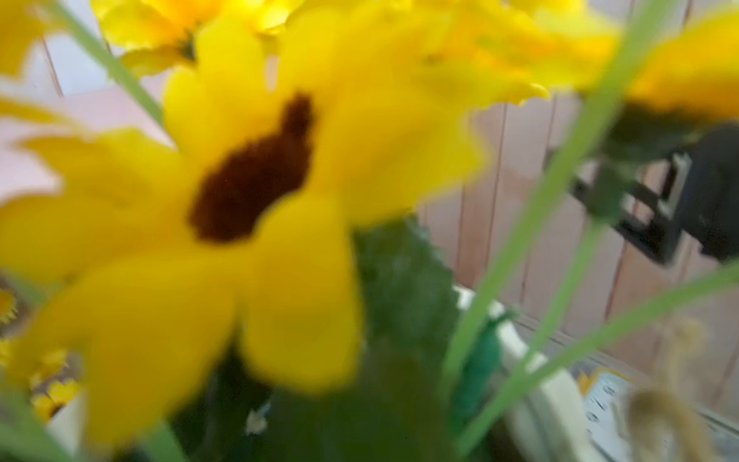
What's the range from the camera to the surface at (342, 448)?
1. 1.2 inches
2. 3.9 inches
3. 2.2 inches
3
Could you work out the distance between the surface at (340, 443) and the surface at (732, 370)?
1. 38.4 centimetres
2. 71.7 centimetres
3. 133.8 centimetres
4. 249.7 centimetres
2
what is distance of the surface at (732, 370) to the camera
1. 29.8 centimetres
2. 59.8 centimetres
2
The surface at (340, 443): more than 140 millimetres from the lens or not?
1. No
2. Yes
1
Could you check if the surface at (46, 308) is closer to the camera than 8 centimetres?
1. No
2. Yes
2
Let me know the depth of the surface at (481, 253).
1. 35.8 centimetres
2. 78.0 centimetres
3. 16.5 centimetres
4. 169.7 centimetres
2
